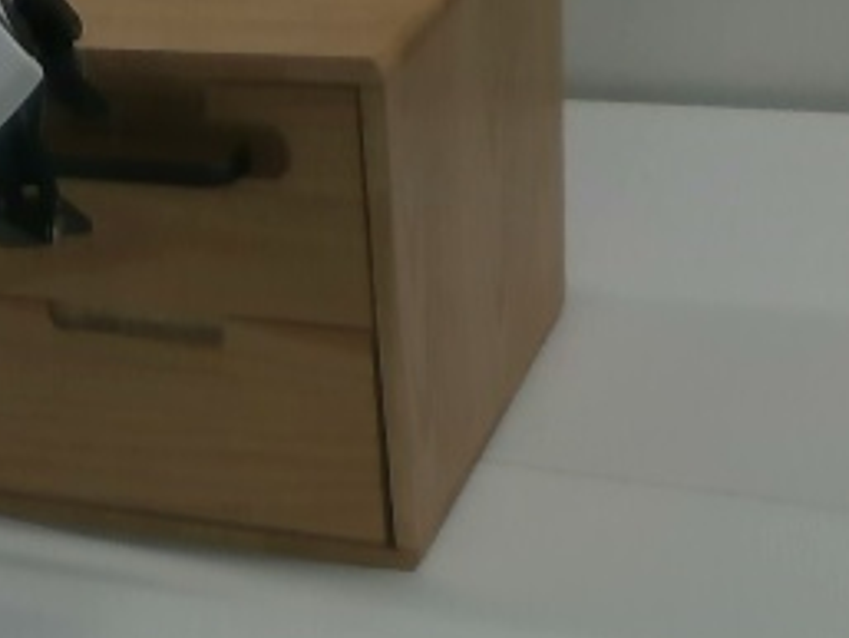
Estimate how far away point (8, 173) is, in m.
1.056
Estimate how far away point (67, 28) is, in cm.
107.8
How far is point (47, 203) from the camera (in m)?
1.062
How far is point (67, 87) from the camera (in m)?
1.105
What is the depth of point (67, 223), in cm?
109.3
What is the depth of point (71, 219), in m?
1.090
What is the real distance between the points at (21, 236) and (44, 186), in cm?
2.9
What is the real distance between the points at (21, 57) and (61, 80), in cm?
19.6
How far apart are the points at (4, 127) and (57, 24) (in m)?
0.087
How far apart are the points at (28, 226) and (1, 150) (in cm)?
4.4
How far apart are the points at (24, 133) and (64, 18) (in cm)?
8.5
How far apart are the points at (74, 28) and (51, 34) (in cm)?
1.3
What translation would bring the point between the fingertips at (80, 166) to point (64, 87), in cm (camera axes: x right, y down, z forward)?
-0.9, -4.1, -1.4
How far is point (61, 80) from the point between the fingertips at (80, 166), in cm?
5.0
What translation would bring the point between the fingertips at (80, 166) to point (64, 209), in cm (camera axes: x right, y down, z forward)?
-0.7, 3.0, -4.0
